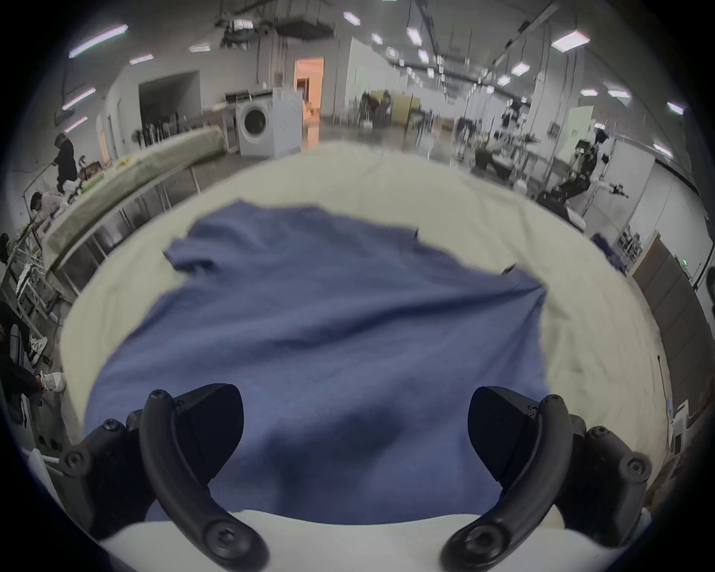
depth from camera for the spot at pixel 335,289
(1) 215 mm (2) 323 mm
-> 1
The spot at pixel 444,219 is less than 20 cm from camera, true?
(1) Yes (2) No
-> 2
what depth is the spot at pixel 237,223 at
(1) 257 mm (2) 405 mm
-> 1
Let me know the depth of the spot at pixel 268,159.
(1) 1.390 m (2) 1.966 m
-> 2
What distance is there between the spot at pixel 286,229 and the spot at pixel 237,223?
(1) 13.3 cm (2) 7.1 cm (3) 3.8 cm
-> 2
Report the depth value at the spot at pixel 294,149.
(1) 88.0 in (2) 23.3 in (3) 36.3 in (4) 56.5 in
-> 1
